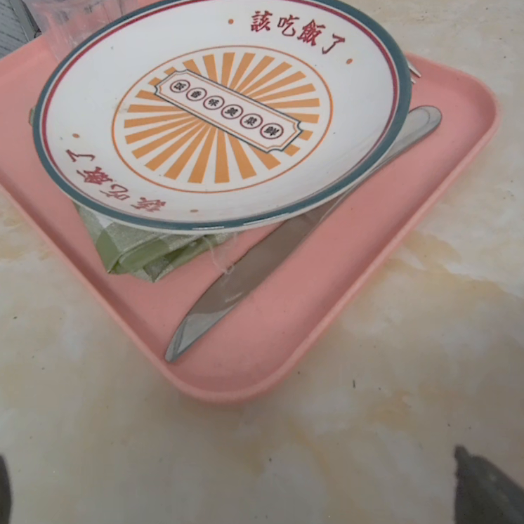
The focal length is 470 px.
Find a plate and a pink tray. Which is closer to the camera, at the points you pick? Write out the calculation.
Plate: pixel (224, 109), depth ≈ 25.8 cm
Pink tray: pixel (252, 348), depth ≈ 19.0 cm
Comparison: 19.0 < 25.8
Closer to the camera: pink tray
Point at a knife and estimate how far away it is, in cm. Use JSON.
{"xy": [228, 290], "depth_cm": 20.3}
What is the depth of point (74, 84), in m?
0.269
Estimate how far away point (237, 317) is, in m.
0.198
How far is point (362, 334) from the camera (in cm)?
18.8
